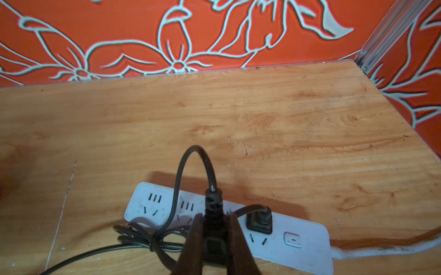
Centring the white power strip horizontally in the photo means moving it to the left.
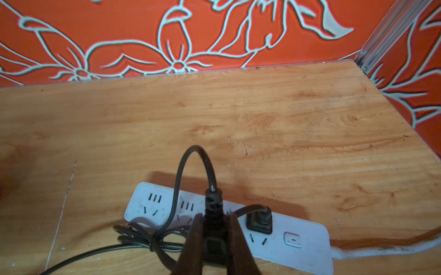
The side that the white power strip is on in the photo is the right.
